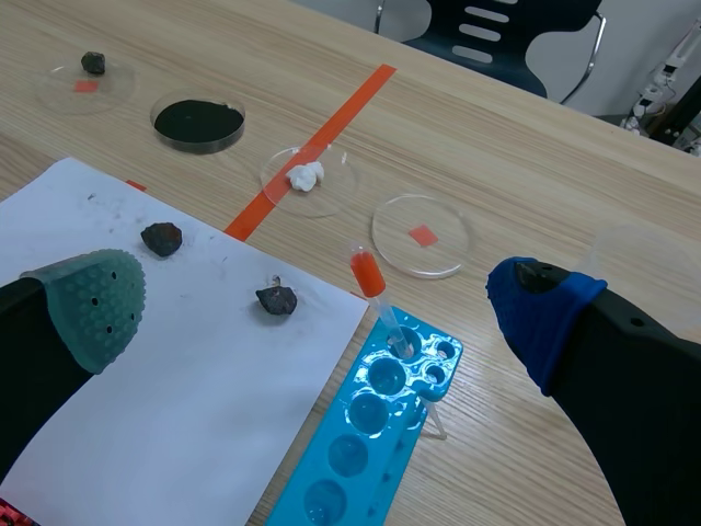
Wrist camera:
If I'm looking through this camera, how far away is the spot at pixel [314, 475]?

0.204 m

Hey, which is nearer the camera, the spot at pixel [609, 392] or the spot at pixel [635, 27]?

the spot at pixel [609, 392]

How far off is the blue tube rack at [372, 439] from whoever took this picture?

0.215 m

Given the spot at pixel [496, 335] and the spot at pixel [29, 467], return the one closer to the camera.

the spot at pixel [29, 467]

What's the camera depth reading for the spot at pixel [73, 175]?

0.365 m

